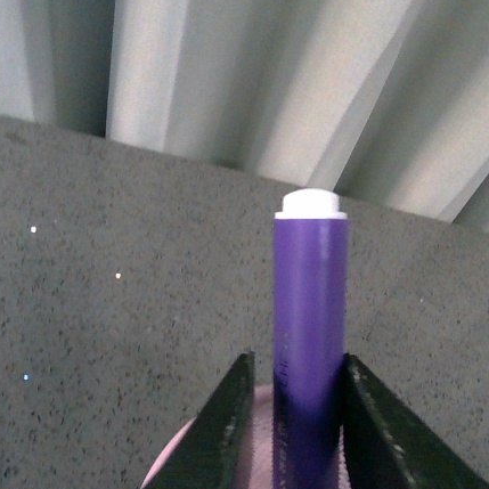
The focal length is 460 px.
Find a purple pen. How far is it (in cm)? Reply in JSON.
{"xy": [311, 229], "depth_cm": 8.7}
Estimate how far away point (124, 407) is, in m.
0.211
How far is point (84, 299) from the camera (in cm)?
24.7
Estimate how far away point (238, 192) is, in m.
0.364
